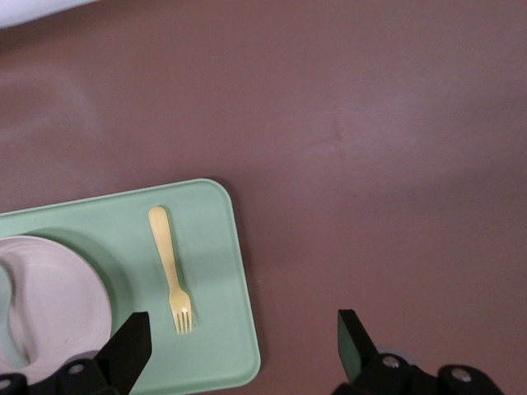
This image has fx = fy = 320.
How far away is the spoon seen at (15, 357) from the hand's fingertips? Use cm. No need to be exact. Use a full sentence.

From the fingertips, the distance to the spoon seen at (15, 357) comes to 39 centimeters.

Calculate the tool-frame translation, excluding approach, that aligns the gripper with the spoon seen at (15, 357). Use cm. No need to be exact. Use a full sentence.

The in-plane displacement from the gripper axis to the spoon seen at (15, 357) amounts to 29 centimeters to the left and 16 centimeters down.

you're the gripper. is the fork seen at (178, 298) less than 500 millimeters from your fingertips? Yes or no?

Yes.

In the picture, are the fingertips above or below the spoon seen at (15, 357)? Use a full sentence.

In the picture, the fingertips are above the spoon seen at (15, 357).

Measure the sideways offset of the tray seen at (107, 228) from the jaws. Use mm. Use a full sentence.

The lateral shift required before the jaws line up with the tray seen at (107, 228) is 179 millimeters to the left.

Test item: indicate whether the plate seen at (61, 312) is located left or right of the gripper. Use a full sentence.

Aligning the TCP with the plate seen at (61, 312) requires a shift to the left.

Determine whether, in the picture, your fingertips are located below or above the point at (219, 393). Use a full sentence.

In the picture, the fingertips are above the point at (219, 393).

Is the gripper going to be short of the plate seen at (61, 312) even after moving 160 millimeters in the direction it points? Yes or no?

Yes.

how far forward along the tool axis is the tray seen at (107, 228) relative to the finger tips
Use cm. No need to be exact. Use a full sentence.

The approach depth from the fingertips to the tray seen at (107, 228) is about 22 centimeters.

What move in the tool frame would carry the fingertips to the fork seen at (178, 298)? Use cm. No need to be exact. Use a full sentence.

The TCP reaches the fork seen at (178, 298) after a tool-frame translation of 9 centimeters to the left, 9 centimeters down and 22 centimeters forward.

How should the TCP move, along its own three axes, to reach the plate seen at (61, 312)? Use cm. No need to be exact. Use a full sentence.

Measured from the fingertips in gripper coordinates, the plate seen at (61, 312) lies 24 centimeters to the left, 11 centimeters down and 22 centimeters forward.

